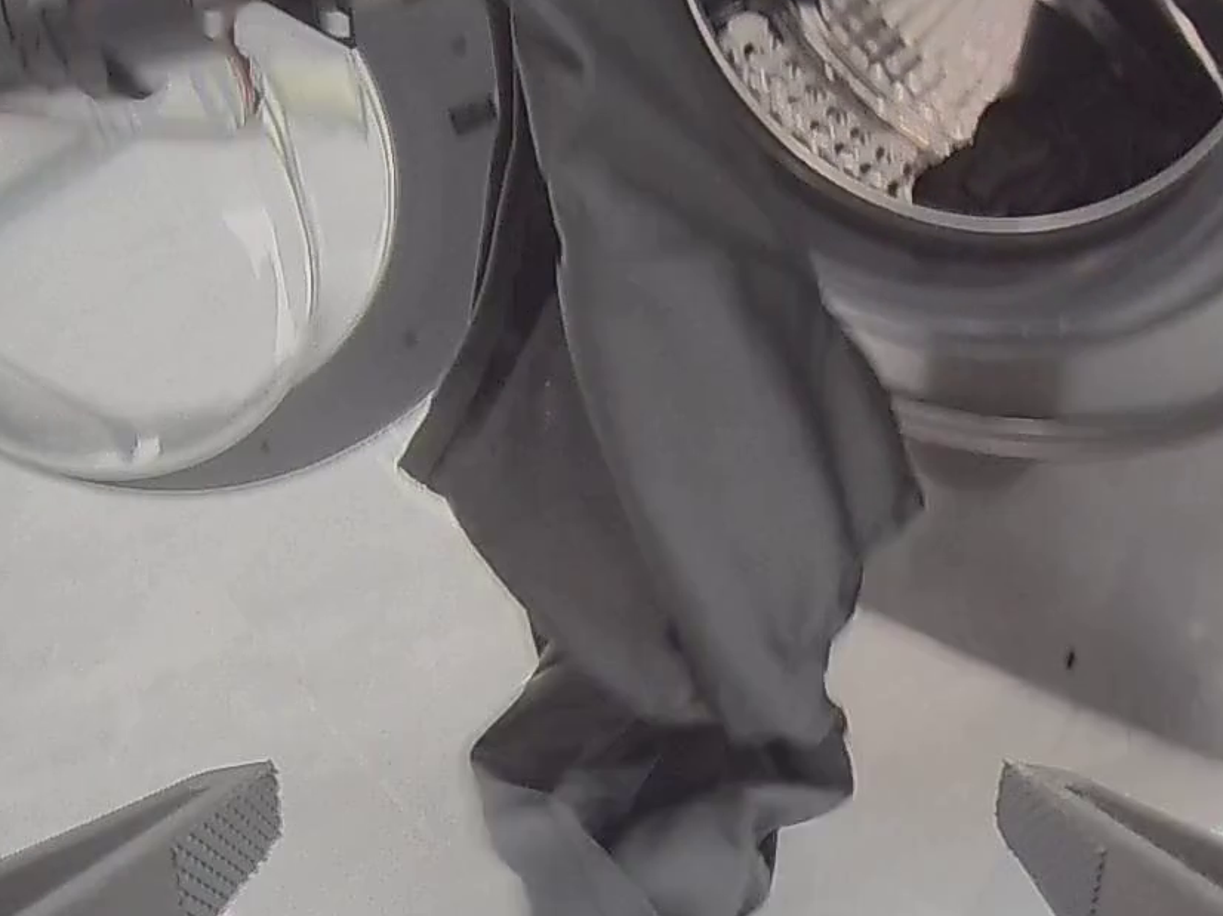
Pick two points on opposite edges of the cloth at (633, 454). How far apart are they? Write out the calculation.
Physical size ≈ 15.5 cm
Endpoints: (443, 497), (887, 398)
Size in pixels = √((887 - 443)² + (497 - 398)²) = 455 px
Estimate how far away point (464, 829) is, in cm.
52.6
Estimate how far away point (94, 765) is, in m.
0.633
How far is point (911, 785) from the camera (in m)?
0.470
